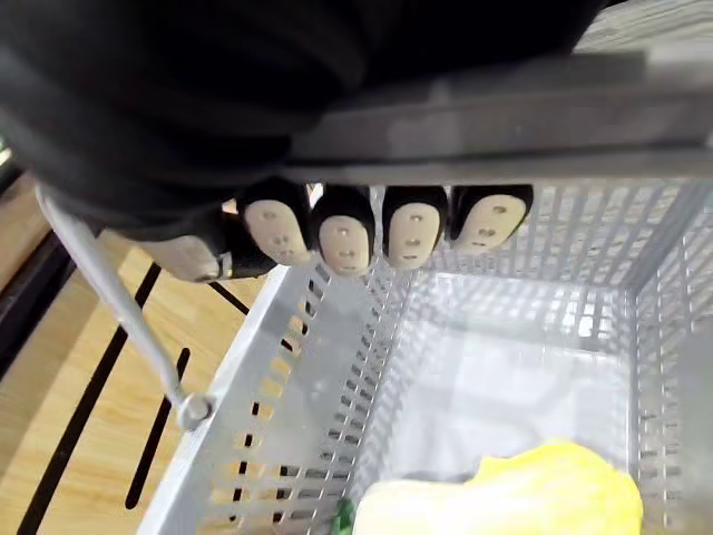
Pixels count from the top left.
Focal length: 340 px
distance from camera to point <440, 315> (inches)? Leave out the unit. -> 14
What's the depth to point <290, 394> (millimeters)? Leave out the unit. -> 217
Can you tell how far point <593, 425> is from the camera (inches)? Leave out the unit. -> 11
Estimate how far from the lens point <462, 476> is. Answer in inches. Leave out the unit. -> 11
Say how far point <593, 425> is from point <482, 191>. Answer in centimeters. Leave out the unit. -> 30
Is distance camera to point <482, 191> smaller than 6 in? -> Yes.
